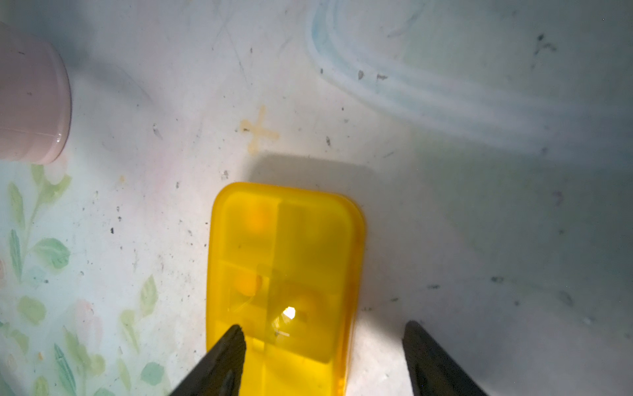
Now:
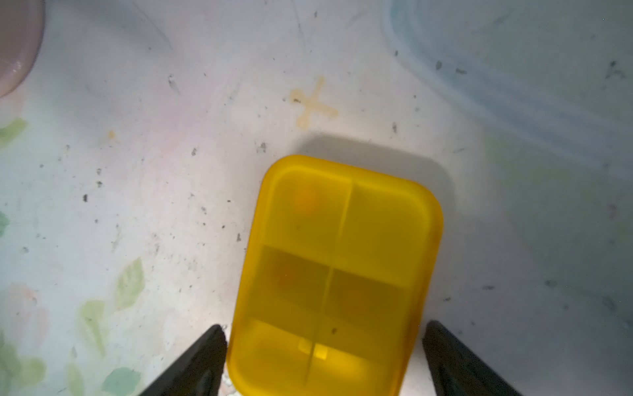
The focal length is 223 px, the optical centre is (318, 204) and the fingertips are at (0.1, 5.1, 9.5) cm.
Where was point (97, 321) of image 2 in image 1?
[131, 326]
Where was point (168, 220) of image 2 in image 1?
[167, 243]
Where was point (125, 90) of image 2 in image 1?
[126, 142]
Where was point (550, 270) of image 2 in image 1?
[494, 266]
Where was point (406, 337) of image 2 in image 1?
[343, 336]
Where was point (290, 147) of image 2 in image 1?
[246, 171]
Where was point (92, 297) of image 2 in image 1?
[126, 307]
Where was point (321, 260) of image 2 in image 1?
[264, 272]
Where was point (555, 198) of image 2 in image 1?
[492, 191]
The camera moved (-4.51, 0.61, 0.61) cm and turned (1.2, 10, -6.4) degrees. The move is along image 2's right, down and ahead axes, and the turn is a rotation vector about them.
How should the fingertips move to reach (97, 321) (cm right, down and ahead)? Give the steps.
Same point in image 1: (131, 326)
Lens distortion: small
With the camera's turn undone = (131, 326) rotated by (-1.2, -10, 6.4) degrees = (32, 329)
Shift in x = 32 - 97 = -65 px
Pixels from centre = 32 - 318 = -286 px
Depth = (focal length * move right - pixels from centre * move ahead) / shift = (223 * (-4.51) - (-286) * 0.61) / (-65) = (-1005.73 - (-174.46)) / (-65) = -831.27 / (-65) = 12.8 cm
Right of the camera ~ -12.8 cm
Down from the camera ~ 6.3 cm
Offset = (right, down, depth) - fingertips = (-12.8, 6.3, 12.8) - (0.1, 5.1, 9.5) = (-12.9, 1.2, 3.3) cm
If I closed now, would that point be between the fingertips? no
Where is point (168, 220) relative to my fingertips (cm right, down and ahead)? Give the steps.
Same point in image 1: (167, 243)
Lens distortion: small
With the camera's turn undone = (167, 243) rotated by (-1.2, -10, 6.4) degrees = (97, 232)
Shift in x = 97 - 168 = -71 px
Pixels from centre = 97 - 318 = -221 px
Depth = (focal length * move right - pixels from centre * move ahead) / shift = (223 * (-4.51) - (-221) * 0.61) / (-71) = (-1005.73 - (-134.81)) / (-71) = -870.92 / (-71) = 12.3 cm
Right of the camera = (x - centre x) * depth / focal length = (168 - 318) * 12.3 / 223 = -8.3 cm
Down from the camera = (y - centre y) * depth / focal length = (220 - 204) * 12.3 / 223 = 0.9 cm
Offset = (right, down, depth) - fingertips = (-8.3, 0.9, 12.3) - (0.1, 5.1, 9.5) = (-8.4, -4.2, 2.8) cm
If I closed now, would that point be between the fingertips? no
